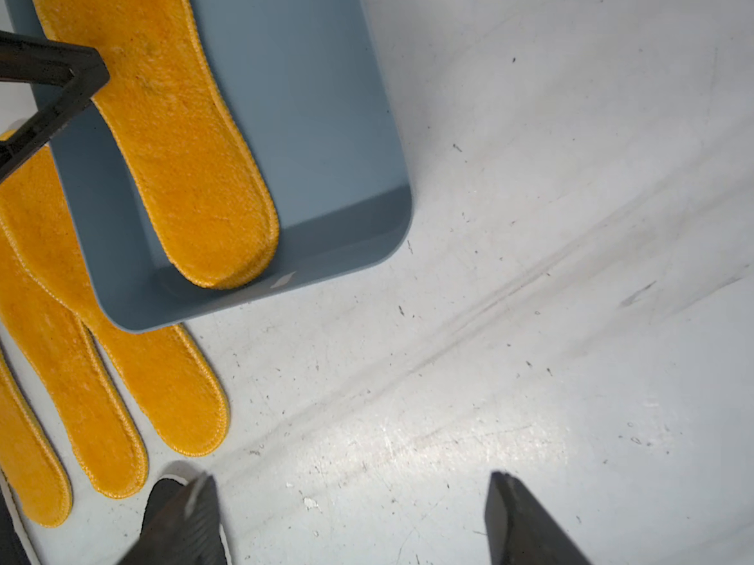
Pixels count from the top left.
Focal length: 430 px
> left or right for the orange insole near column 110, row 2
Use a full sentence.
Compared with the jaws, the orange insole near column 110, row 2 is off to the left.
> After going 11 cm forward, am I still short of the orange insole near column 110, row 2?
Yes
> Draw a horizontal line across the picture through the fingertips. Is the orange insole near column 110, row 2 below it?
No.
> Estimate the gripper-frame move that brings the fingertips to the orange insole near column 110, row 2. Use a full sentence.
In the end effector's own frame, reaching the orange insole near column 110, row 2 takes a move of 12.7 cm left, 9.7 cm up and 19.0 cm forward.
